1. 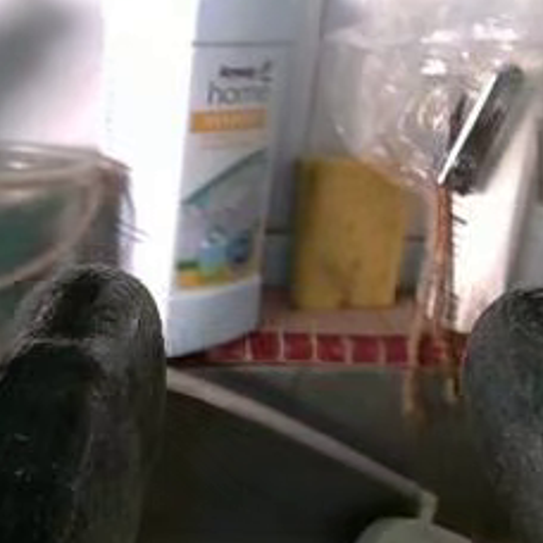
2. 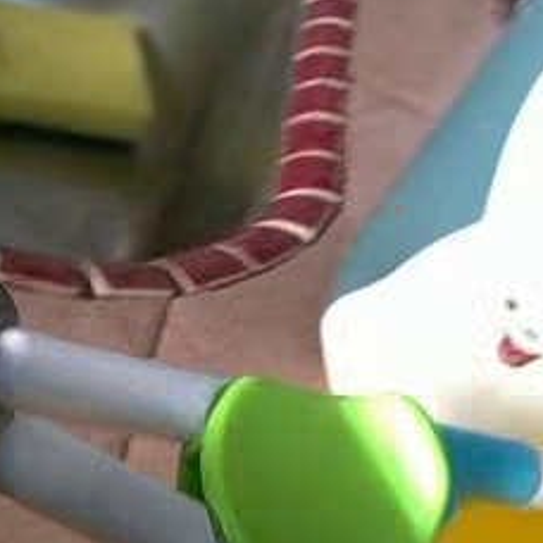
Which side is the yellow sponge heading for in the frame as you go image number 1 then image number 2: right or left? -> Left
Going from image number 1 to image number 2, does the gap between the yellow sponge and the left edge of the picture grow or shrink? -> Shrink
